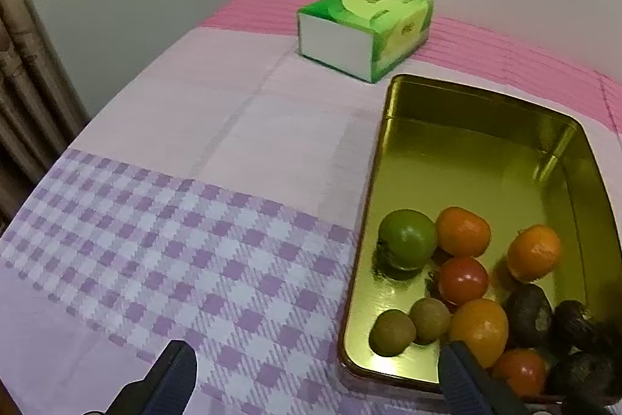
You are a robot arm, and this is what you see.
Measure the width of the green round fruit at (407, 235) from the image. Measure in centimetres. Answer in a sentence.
The width of the green round fruit at (407, 235) is 3.5 cm.
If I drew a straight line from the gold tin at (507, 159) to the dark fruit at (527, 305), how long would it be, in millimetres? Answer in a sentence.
The 3D distance between the gold tin at (507, 159) and the dark fruit at (527, 305) comes to 154 mm.
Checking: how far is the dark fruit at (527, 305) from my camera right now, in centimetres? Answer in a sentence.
The camera sees the dark fruit at (527, 305) at a depth of 19.1 cm.
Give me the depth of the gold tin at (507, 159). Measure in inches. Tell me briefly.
The gold tin at (507, 159) sits 11.3 in from the camera.
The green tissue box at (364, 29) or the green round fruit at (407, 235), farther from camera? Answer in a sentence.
Between the green tissue box at (364, 29) and the green round fruit at (407, 235), the greater distance from the camera belongs to the green tissue box.
